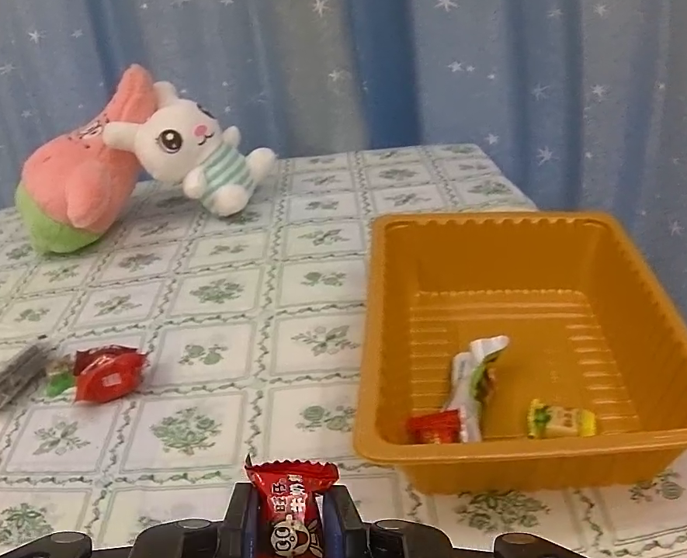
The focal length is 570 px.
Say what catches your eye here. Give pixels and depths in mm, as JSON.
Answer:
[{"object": "white wrapper", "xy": [474, 379], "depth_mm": 363}, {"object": "orange tray", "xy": [672, 359], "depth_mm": 324}, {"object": "small red candy", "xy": [292, 511], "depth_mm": 120}, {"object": "yellow candy", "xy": [561, 419], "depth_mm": 344}]

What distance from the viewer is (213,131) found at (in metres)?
0.665

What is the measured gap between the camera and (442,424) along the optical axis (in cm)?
34.2

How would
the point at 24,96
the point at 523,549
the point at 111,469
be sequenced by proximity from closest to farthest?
the point at 523,549 < the point at 111,469 < the point at 24,96

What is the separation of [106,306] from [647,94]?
799mm

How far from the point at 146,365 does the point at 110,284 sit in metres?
0.158

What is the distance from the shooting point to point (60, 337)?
1.624ft

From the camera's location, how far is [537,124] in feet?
2.876

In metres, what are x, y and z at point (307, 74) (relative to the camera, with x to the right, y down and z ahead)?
(-0.048, -0.302, 0.819)

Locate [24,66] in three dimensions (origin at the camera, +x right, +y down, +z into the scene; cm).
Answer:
(-58.1, -42.2, 92.7)

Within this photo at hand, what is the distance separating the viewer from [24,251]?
688 mm

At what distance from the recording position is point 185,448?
367mm

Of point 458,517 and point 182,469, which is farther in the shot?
point 182,469

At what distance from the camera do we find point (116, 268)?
1.975ft

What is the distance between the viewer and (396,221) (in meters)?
0.486

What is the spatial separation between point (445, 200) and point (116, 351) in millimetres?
399

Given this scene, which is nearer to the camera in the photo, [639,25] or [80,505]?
[80,505]

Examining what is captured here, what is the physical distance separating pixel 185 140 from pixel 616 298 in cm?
47.6
